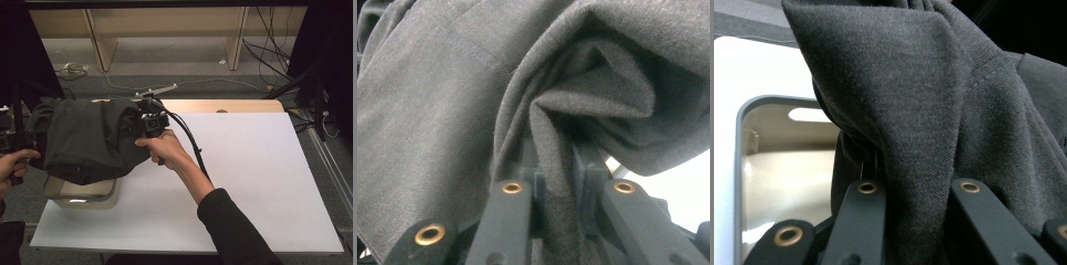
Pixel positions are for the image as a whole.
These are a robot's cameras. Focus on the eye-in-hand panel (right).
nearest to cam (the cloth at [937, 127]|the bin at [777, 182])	The cloth
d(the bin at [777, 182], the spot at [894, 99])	267 mm
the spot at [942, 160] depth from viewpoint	72 mm
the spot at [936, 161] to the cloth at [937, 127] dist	10 mm
